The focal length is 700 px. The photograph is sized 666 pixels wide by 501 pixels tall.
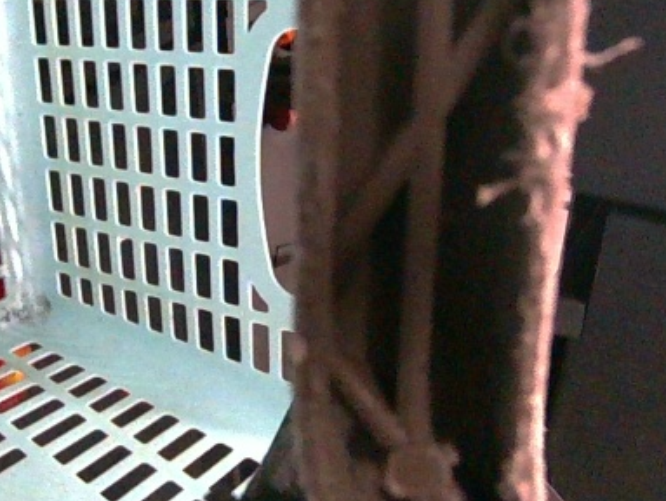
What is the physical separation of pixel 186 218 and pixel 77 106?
0.258 ft

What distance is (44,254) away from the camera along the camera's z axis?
364 mm

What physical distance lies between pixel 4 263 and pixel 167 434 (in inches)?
5.39

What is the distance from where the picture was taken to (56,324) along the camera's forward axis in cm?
36.3

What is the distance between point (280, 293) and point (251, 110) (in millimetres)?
82

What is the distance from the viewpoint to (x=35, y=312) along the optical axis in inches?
14.58

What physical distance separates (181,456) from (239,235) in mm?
96

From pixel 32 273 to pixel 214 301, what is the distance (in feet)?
0.38

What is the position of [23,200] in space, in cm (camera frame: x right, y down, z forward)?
(-16.0, -2.6, 35.0)

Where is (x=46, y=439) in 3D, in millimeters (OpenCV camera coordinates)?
(-125, 82, 299)

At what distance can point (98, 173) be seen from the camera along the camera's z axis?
0.33 m

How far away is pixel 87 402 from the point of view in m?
0.32

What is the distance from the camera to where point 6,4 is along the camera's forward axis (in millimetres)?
316

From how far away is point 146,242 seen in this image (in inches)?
13.12

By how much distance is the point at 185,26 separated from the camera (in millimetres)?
283

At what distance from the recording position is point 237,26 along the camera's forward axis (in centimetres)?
26.6

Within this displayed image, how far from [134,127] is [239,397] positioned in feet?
0.44

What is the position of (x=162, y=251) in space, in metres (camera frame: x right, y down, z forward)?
(-0.081, 0.000, 0.328)
